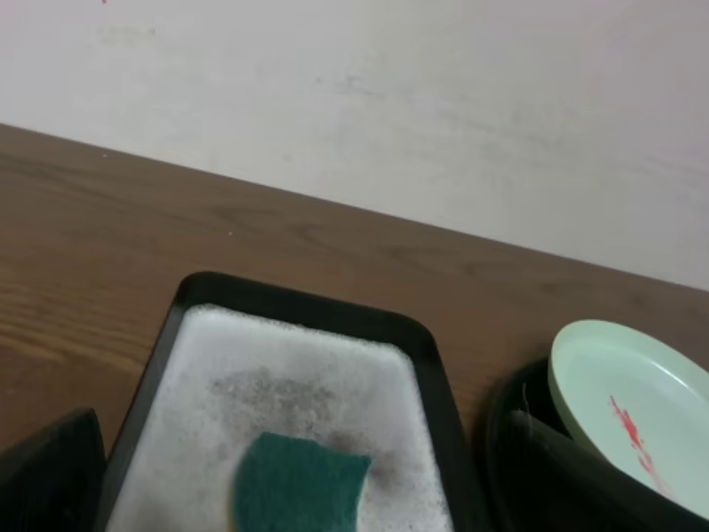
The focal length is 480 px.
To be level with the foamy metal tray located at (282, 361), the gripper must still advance 20 centimetres.
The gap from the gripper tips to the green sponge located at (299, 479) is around 16 centimetres.
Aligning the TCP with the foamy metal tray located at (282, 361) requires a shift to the left.
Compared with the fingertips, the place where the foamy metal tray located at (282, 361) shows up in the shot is higher.
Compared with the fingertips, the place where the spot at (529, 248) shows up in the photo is higher.
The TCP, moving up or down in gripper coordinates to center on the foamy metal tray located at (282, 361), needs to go 13 centimetres down.
